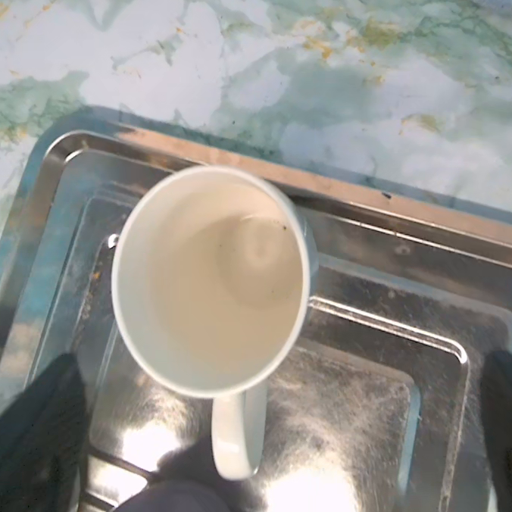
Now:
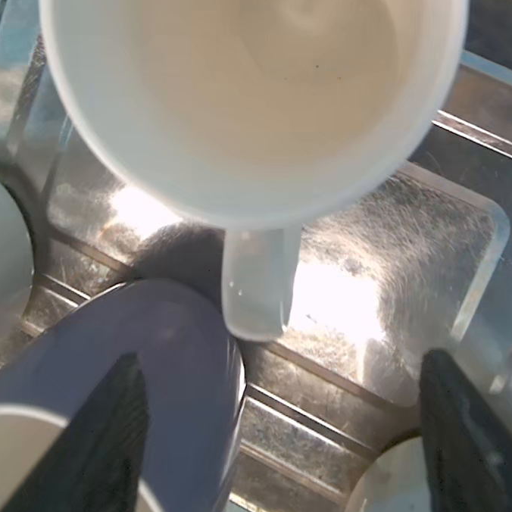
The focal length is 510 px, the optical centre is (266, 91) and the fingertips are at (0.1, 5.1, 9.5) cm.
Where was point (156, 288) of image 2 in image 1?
[173, 488]
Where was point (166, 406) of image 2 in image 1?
out of view
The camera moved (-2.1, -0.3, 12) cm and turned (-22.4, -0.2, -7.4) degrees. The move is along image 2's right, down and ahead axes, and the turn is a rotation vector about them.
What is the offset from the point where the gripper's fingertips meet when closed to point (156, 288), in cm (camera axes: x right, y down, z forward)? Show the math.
Match in image 1: (173, 488)
Lens distortion: small, but non-square pixels can throw off triangulation
Depth ≈ 20.3 cm
Right of the camera ≈ -4.4 cm
Down from the camera ≈ 7.4 cm
From the fingertips = (right, down, depth) - fingertips = (-4.4, 7.4, 20.3) - (0.1, 5.1, 9.5) = (-4.5, 2.3, 10.8) cm
If I closed now, would that point be between the fingertips? no
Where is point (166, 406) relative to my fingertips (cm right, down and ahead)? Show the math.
Match in image 1: out of view, so can't triangulate
Depth ≈ 14.7 cm
Right of the camera ≈ -2.9 cm
Down from the camera ≈ 8.5 cm
From the fingertips = (right, down, depth) - fingertips = (-2.9, 8.5, 14.7) - (0.1, 5.1, 9.5) = (-3.0, 3.4, 5.2) cm
If I closed now, would that point be between the fingertips? no
